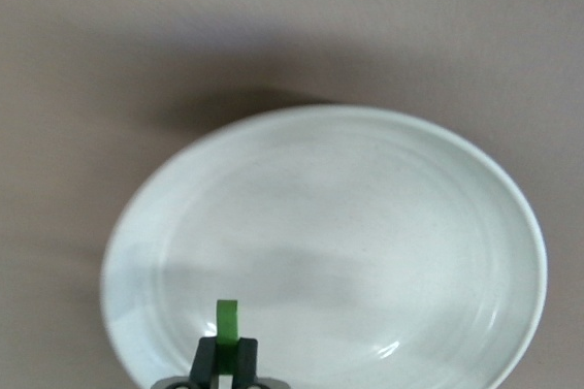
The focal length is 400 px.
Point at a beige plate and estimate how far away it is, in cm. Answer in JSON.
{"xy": [336, 236], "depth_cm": 18.7}
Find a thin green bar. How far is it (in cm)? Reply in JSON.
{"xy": [228, 324], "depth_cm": 15.2}
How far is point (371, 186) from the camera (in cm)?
17.5
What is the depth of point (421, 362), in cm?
21.4
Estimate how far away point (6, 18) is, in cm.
15.5
